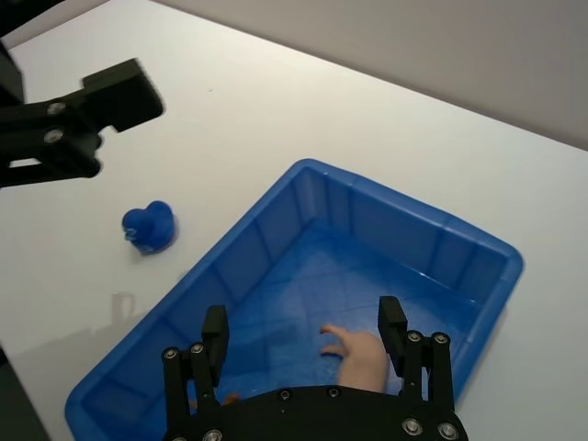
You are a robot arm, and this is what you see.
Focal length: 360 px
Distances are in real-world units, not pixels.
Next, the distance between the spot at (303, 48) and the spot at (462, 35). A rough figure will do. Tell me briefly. It's about 24 cm.
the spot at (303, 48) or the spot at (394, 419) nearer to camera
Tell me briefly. Going with the spot at (394, 419).
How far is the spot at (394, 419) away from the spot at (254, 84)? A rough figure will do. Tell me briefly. Approximately 46 cm.
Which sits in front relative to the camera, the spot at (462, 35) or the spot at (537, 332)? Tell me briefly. The nearer one is the spot at (537, 332).
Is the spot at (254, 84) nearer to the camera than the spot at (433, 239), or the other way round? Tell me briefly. The spot at (433, 239).
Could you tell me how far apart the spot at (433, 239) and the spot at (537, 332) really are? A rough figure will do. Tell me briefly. Looks like 10 cm.
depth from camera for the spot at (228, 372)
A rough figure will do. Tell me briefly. I'd estimate 28 cm.
